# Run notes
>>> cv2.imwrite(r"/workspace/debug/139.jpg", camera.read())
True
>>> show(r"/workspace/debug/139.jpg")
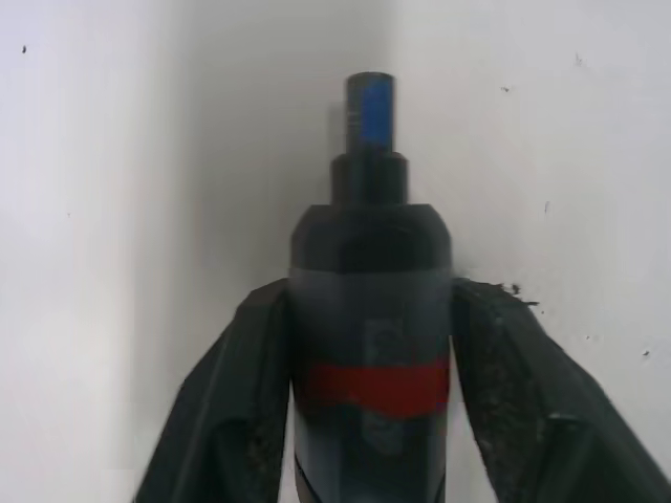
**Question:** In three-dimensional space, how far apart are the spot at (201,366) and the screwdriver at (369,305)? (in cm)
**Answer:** 3.1 centimeters

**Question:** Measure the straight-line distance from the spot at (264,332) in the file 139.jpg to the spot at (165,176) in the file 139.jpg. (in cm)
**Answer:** 5.7 centimeters

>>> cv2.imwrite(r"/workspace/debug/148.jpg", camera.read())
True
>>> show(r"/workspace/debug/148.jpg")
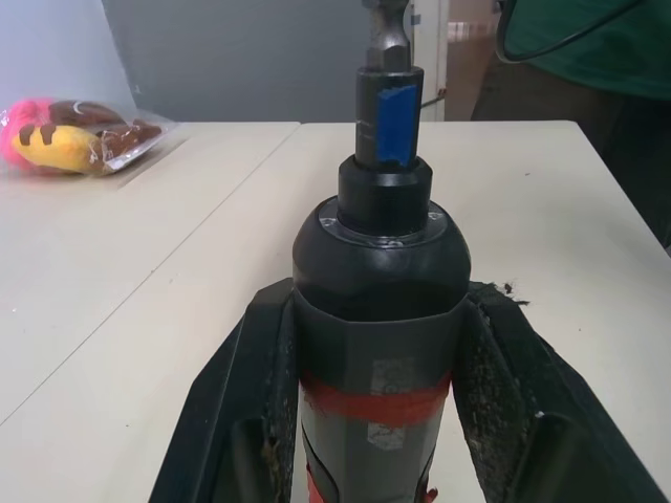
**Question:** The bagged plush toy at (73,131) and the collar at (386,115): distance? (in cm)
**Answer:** 58.1 centimeters

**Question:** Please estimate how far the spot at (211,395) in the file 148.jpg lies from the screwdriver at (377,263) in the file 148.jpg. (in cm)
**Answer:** 3.3 centimeters

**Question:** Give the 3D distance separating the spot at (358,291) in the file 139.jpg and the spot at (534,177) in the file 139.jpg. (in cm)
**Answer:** 6.4 centimeters

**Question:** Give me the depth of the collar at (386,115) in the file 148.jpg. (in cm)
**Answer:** 6.5 centimeters

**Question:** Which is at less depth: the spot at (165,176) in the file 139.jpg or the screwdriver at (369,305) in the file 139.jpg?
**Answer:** the screwdriver at (369,305) in the file 139.jpg

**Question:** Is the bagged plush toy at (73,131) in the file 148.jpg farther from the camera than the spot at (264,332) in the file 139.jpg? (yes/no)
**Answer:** yes

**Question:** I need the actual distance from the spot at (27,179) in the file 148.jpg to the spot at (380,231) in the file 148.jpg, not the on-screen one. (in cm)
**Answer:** 57.7 centimeters

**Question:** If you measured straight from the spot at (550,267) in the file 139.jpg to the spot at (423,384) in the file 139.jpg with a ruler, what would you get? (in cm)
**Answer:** 5.7 centimeters

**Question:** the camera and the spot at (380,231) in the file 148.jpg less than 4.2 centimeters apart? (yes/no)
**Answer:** no

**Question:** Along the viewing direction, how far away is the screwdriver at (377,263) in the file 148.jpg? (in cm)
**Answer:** 6.8 centimeters

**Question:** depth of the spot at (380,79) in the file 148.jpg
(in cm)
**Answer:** 6.4 centimeters

